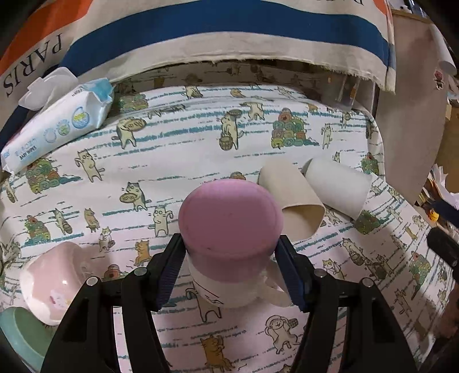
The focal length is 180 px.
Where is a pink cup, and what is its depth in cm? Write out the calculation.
Position in the image: (230, 220)
Edges: (179, 210), (275, 247)
Size in the image = √((275 - 179)² + (247 - 210)²) = 103 px
Real size ≈ 6.4 cm
Distance from the camera = focal length × real size / size in the image = 180 × 6.4 / 103 = 11.2 cm
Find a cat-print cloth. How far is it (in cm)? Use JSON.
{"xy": [110, 192], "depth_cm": 21.0}
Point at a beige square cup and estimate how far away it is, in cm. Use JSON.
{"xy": [303, 210], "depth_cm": 23.8}
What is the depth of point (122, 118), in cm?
19.0
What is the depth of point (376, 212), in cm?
25.8
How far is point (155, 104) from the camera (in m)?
0.234
